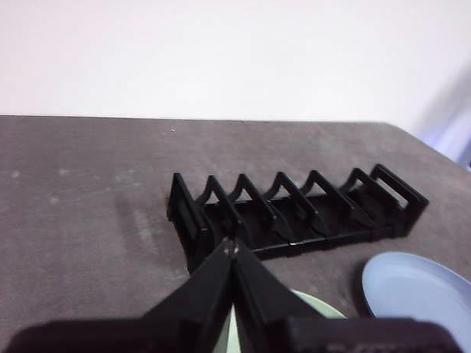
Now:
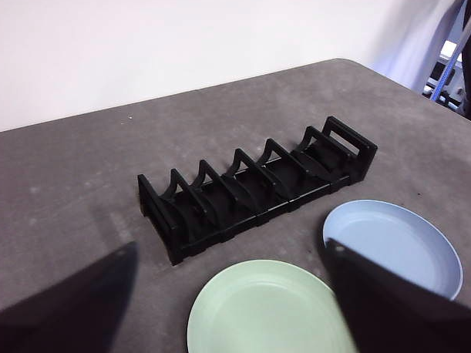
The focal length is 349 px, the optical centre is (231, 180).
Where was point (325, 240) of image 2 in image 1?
[364, 287]
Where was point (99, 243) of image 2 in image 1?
[116, 236]
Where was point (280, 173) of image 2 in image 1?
[319, 208]
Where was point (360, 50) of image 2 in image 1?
[406, 118]
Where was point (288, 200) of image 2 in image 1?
[326, 237]
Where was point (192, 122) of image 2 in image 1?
[232, 146]
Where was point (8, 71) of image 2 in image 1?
[70, 58]
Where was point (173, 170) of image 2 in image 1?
[210, 177]
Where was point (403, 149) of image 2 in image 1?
[450, 217]
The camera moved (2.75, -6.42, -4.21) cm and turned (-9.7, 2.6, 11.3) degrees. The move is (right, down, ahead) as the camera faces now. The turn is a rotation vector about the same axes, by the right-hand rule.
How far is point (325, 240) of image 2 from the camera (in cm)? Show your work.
Same point in image 1: (364, 287)
Lens distortion: small
Without the rotation = (364, 287) rotated by (9.7, -2.6, -11.3) degrees = (354, 199)
Disparity in y = 199 - 240 = -41 px
Pixels from centre = 199 - 180 = 19 px
Depth = (focal length * move down - pixels from centre * move ahead) / disparity = (349 * (-6.42) - 19 * (-4.21)) / (-41) = (-2240.58 - (-79.99)) / (-41) = -2160.59 / (-41) = 52.7 cm
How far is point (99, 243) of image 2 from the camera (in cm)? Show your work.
Same point in image 1: (116, 236)
Lens distortion: small
Without the rotation = (116, 236) rotated by (9.7, -2.6, -11.3) degrees = (108, 200)
Disparity in y = 200 - 243 = -43 px
Pixels from centre = 200 - 180 = 20 px
Depth = (focal length * move down - pixels from centre * move ahead) / disparity = (349 * (-6.42) - 20 * (-4.21)) / (-43) = (-2240.58 - (-84.2)) / (-43) = -2156.38 / (-43) = 50.1 cm
